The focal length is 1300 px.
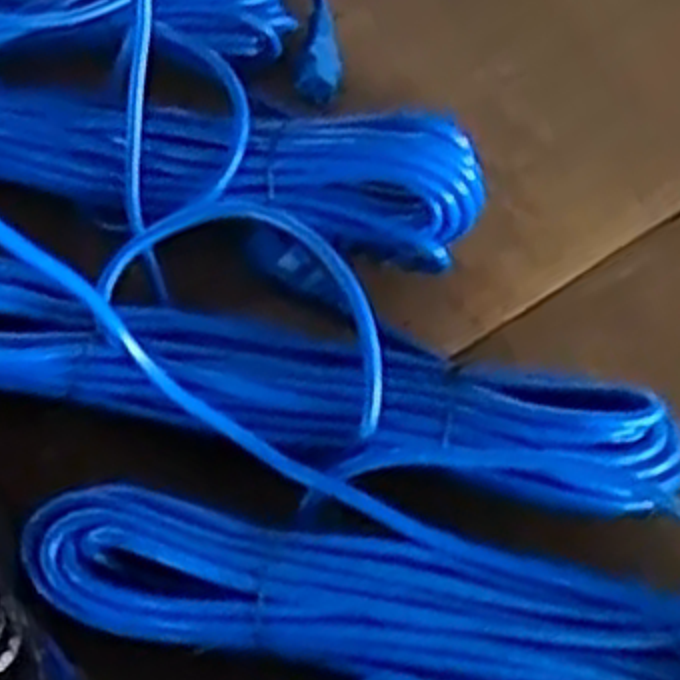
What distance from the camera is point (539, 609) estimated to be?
55.1cm

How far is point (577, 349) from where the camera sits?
2.202 feet

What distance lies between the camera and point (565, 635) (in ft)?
1.804

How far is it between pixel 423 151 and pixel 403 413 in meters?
0.134

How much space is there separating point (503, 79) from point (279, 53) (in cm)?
12.9

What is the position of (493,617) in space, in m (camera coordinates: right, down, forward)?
(0.059, 0.108, 0.551)

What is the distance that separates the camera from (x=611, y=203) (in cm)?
71.7

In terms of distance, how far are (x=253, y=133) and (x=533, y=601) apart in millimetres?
257

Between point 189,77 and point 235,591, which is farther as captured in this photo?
point 189,77

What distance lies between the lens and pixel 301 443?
1.919ft

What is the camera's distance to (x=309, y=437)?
585 mm

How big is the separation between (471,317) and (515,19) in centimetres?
20.6

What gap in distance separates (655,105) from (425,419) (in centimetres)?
26.7

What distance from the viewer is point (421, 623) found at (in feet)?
1.803

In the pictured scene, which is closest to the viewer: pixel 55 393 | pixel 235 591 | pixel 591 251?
pixel 235 591

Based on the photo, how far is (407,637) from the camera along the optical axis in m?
0.549

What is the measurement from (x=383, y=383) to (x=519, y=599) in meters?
0.105

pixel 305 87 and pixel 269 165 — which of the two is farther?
pixel 305 87

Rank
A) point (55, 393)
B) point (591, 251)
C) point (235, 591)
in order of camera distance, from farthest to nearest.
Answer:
1. point (591, 251)
2. point (55, 393)
3. point (235, 591)

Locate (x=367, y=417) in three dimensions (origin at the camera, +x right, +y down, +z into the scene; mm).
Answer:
(11, 33, 583)

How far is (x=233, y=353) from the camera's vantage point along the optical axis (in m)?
0.609

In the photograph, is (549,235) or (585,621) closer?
(585,621)

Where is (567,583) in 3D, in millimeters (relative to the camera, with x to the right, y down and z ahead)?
(88, 95, 553)
